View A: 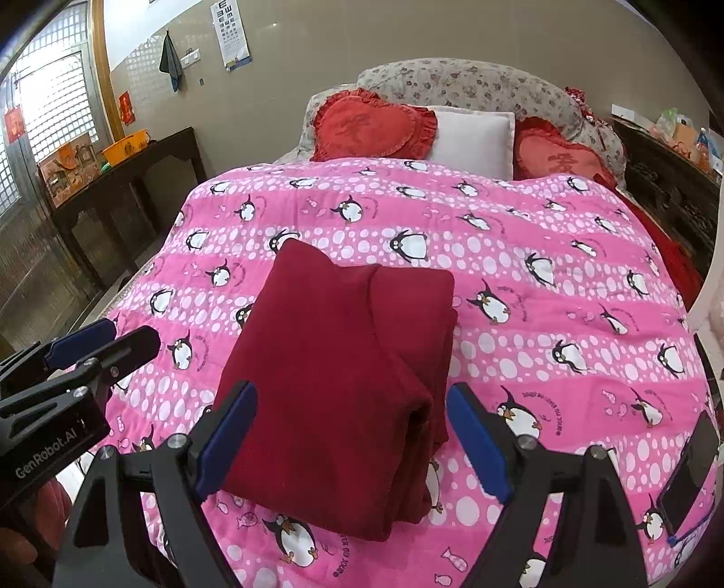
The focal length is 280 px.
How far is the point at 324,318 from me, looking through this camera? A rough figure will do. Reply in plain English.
The point at 324,318 lies at roughly 236 millimetres from the camera.
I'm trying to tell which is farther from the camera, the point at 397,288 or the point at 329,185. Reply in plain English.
In this photo, of the point at 397,288 and the point at 329,185, the more distant one is the point at 329,185.
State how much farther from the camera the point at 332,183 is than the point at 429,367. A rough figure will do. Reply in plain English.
Along the optical axis, the point at 332,183 is offset behind the point at 429,367 by 269 millimetres.
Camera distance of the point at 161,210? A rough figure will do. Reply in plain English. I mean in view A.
By my estimate, the point at 161,210 is 1887 millimetres from the camera.
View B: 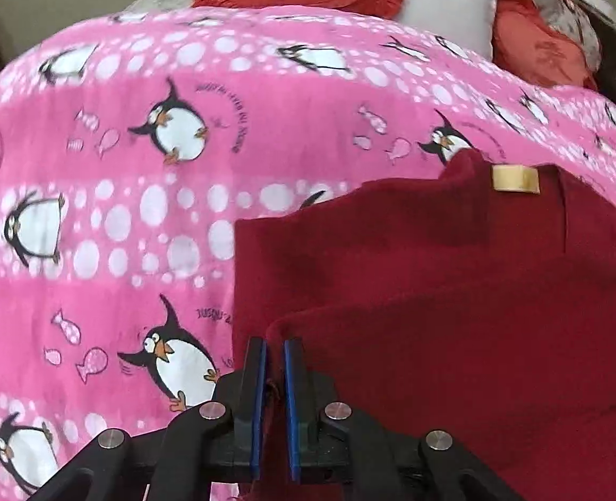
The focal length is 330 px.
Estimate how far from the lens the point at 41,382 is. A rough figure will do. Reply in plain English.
The point at 41,382 has a depth from the camera of 122 millimetres.
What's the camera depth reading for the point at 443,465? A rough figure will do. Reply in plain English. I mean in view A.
The camera's distance to the point at 443,465 comes out to 191 millimetres.
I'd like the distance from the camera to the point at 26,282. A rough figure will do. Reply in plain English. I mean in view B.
Relative to the camera, the point at 26,282 sits at a depth of 142 millimetres.
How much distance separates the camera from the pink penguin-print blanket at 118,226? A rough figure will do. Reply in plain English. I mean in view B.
The camera sees the pink penguin-print blanket at 118,226 at a depth of 167 millimetres.
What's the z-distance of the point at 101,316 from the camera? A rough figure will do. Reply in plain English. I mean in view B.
Seen from the camera, the point at 101,316 lies at a depth of 148 millimetres.
